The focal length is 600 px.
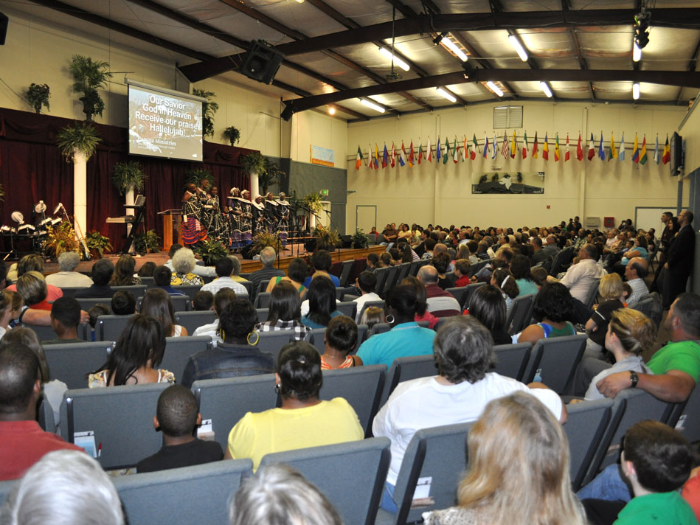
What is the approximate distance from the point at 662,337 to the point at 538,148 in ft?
45.0

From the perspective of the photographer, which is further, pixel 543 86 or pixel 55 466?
pixel 543 86

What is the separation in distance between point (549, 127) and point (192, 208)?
490 inches

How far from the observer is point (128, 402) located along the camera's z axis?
2.40 meters

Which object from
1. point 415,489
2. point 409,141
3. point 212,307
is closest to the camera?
point 415,489

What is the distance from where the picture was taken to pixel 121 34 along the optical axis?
12.5m

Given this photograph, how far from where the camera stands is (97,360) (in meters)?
3.17

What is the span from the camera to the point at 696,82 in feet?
45.4

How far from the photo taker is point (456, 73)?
16290 millimetres

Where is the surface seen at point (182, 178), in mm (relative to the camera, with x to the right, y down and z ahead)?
(-4076, -2055, 14423)

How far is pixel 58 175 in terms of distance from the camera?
454 inches

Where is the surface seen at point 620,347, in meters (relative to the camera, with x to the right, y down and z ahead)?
(1.24, 0.39, 2.77)

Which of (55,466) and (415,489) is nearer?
(55,466)

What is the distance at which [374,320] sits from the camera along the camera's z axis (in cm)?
399

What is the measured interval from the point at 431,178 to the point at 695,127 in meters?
12.9

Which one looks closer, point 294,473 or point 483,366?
point 294,473

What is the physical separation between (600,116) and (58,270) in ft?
54.0

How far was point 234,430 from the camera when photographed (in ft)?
6.53

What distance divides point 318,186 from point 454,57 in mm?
6994

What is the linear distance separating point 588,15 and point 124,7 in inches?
336

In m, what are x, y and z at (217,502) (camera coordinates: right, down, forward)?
(-0.36, 0.65, 1.61)

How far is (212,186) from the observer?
1518 cm

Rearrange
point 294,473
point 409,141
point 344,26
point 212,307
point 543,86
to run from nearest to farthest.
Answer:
point 294,473 < point 212,307 < point 344,26 < point 543,86 < point 409,141
